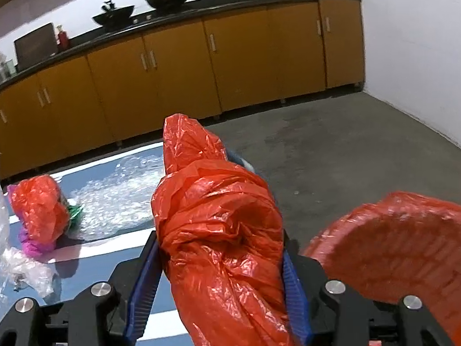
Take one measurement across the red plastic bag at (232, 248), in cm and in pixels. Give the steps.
True size ≈ 4.8 cm
Endpoints: (165, 262), (282, 238)
Apparent size = √((282 - 165)² + (262 - 238)²) = 119 px
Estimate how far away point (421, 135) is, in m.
1.250
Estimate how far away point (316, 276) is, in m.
0.082
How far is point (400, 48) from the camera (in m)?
1.330
